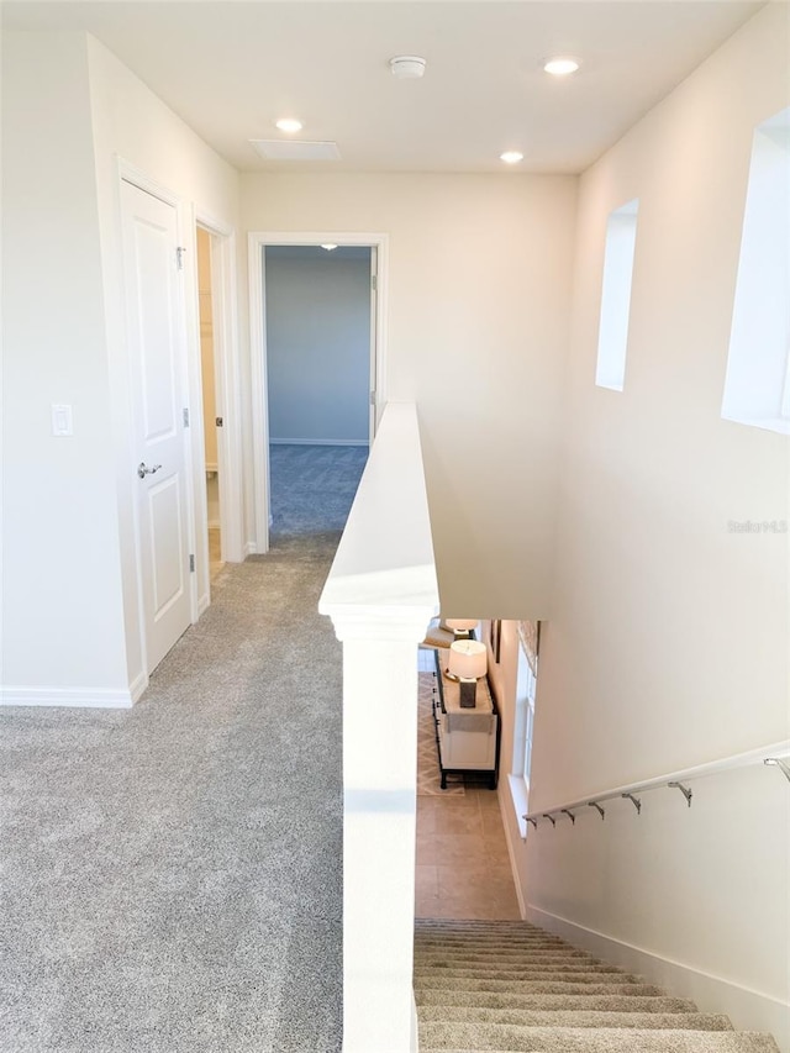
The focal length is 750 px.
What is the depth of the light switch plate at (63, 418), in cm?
275.4
